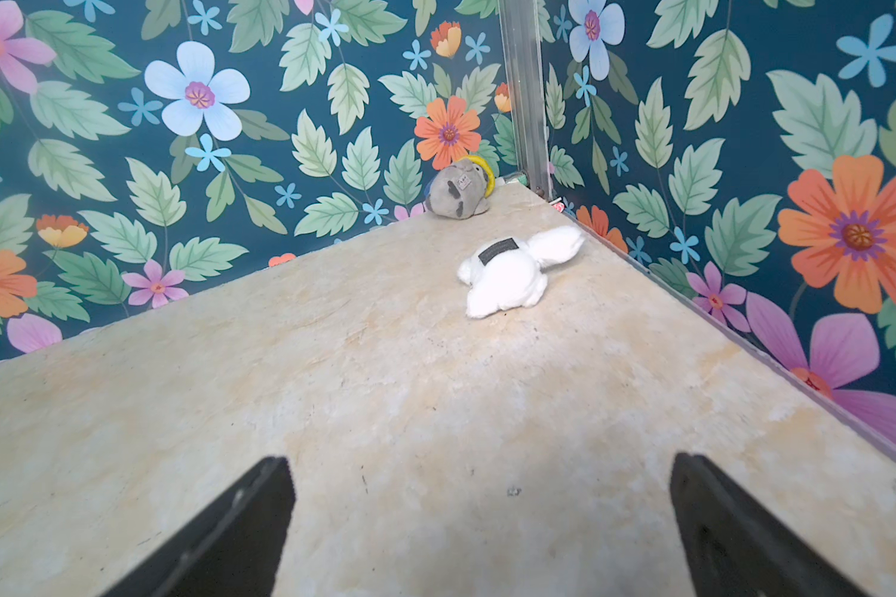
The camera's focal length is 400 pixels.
What forward advance puts the fingertips level with the small white plush near x=514, y=271 in cm? Tell me briefly.
Answer: 22.0 cm forward.
Q: lateral offset of the small white plush near x=514, y=271 from the end effector's fingertips. Give it in cm. Tell me briefly.
Answer: Close to 3.4 cm to the right.
What lateral offset separates the grey toy near x=460, y=187 from the gripper's fingertips in cm? Answer in a sentence.
Answer: It's 1.3 cm to the left.
What advance is still needed to bring the fingertips level with the grey toy near x=460, y=187 in cm? Tell me briefly.
Answer: Looks like 37.7 cm.
